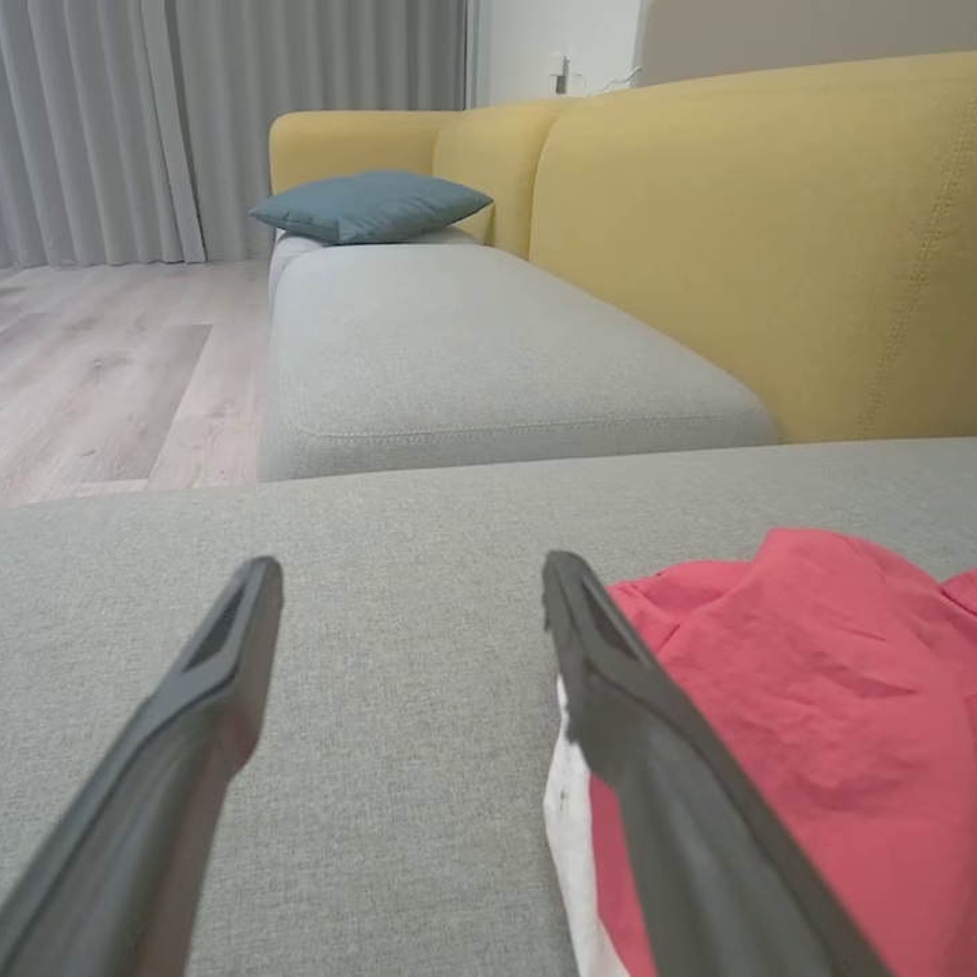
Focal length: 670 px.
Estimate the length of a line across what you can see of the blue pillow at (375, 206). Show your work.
Physical span ~ 65.3 cm
Opposite edges: (251, 214), (490, 199)
Span in the image = sqrt((490 - 251)**2 + (214 - 199)**2) = 239 px
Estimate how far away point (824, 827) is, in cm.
18.9
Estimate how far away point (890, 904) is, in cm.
16.9
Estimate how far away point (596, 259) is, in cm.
123.7
